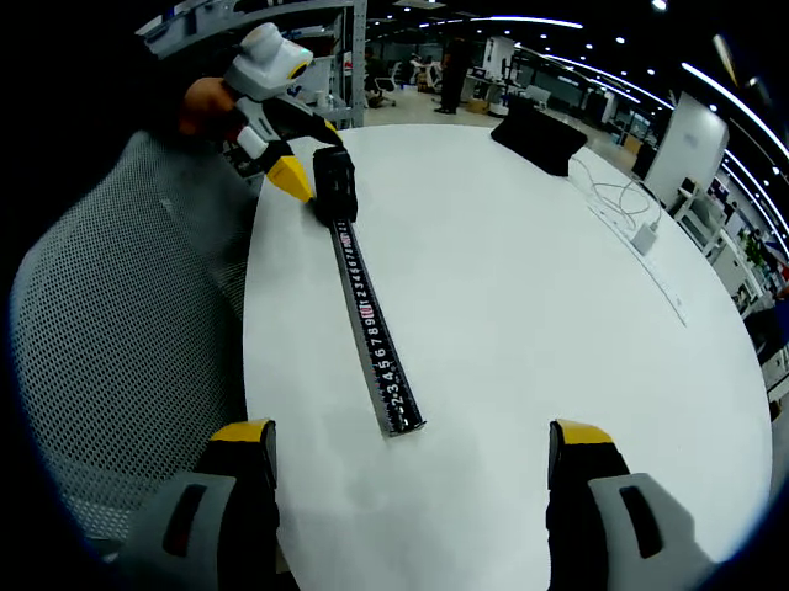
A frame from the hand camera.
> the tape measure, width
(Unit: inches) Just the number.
1.1
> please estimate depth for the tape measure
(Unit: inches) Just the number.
6.4
